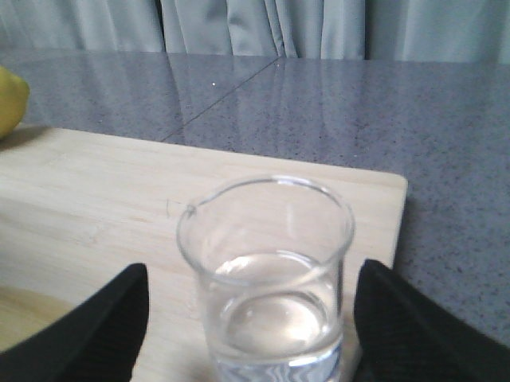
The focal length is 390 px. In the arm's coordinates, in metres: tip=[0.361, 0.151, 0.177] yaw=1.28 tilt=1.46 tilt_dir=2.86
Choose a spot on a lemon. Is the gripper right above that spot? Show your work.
Lemon: at (14, 91)
Going straight down, the gripper lands at: (269, 367)
Offset right in the image ≈ -0.186 m
Offset up in the image ≈ 0.222 m
Image right, in the arm's axes = (cos(yaw), sin(yaw)) = (cos(1.28), sin(1.28)) = (0.287, 0.958)
Image up, in the arm's axes = (-sin(yaw), cos(yaw)) = (-0.958, 0.287)
Move = offset right · image right + offset up · image up = -0.186 · (0.287, 0.958) + 0.222 · (-0.958, 0.287) = (-0.266, -0.114) m
New position = tip + move = (0.361, 0.151) + (-0.266, -0.114) = (0.095, 0.037) m
Distance to move = √((-0.266)² + (-0.114)²) = 0.289 m
Lined up (within 0.02 m)? 0.289 ≥ 0.02, so no
